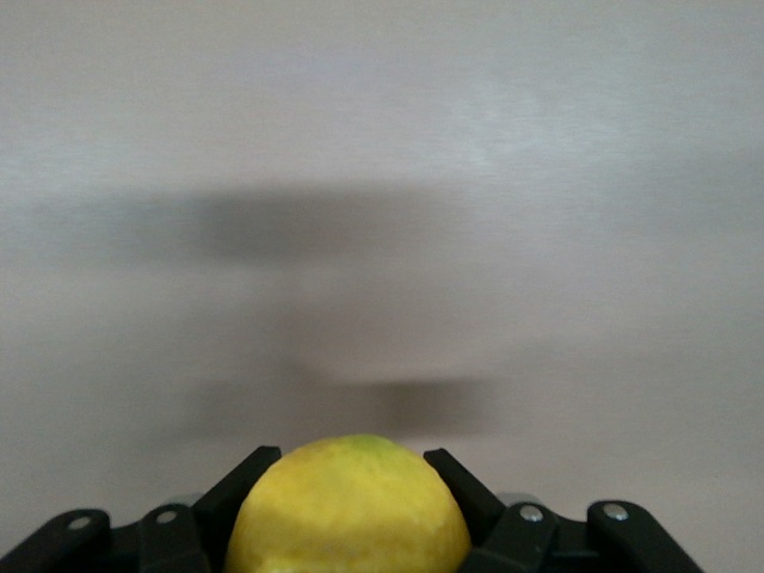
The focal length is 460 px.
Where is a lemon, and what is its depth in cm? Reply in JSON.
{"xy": [349, 504], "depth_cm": 10.9}
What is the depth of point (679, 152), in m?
0.18
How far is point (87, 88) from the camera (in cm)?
17.9
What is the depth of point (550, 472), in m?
0.21
